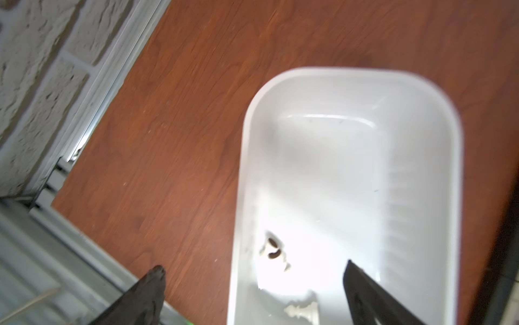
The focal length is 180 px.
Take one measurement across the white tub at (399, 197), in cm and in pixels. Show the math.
Physical size ≈ 17.0 cm
Opposite edges: (237, 194), (461, 203)
Apparent size = √((461 - 237)² + (203 - 194)²) = 224 px
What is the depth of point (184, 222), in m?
0.22
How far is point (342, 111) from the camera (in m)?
0.21
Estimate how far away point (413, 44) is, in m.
0.21
